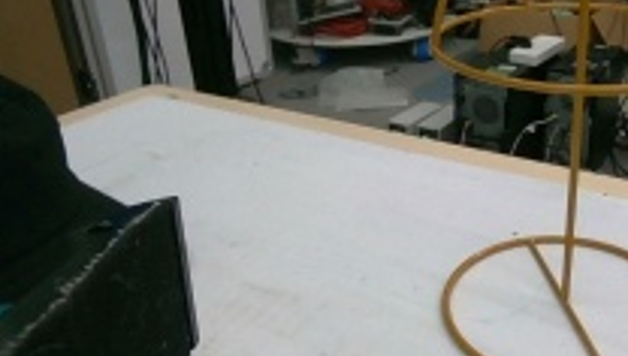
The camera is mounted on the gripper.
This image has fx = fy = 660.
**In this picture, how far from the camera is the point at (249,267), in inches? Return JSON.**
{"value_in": 19.2}

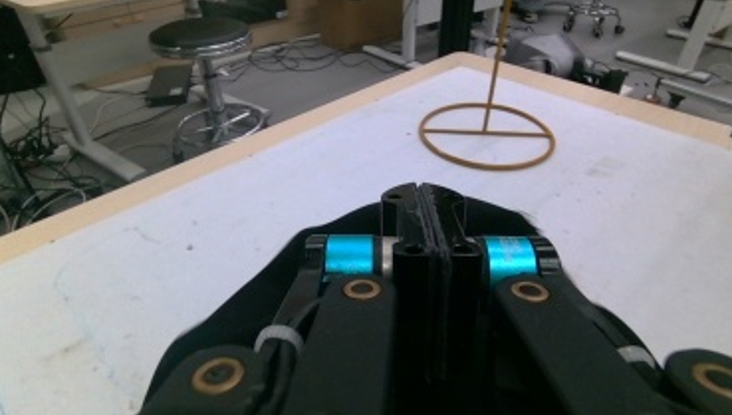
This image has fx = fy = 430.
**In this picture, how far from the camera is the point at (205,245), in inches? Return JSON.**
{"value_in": 14.5}

